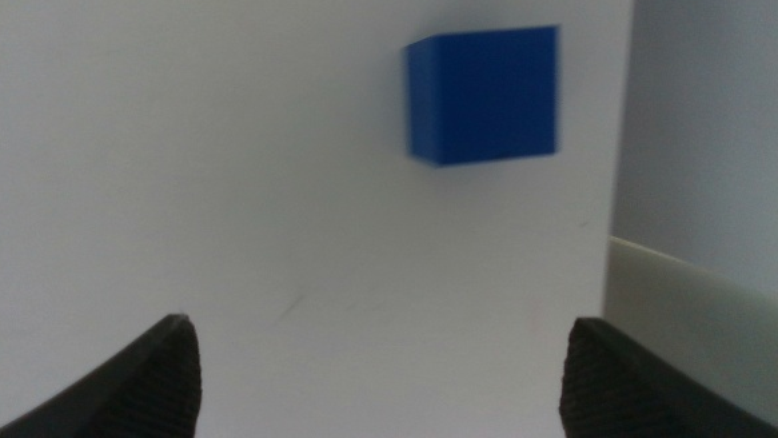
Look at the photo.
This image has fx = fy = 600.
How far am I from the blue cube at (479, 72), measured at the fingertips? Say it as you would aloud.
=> Fourteen centimetres
